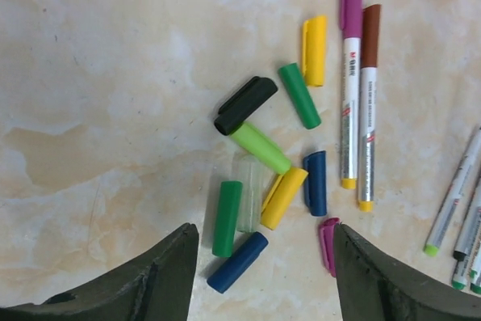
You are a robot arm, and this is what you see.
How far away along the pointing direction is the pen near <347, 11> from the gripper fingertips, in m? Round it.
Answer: About 0.15 m
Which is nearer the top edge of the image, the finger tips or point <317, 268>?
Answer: The finger tips
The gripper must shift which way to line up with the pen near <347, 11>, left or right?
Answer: Right
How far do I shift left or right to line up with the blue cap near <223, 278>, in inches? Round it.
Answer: 1 in left
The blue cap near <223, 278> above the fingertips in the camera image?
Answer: No
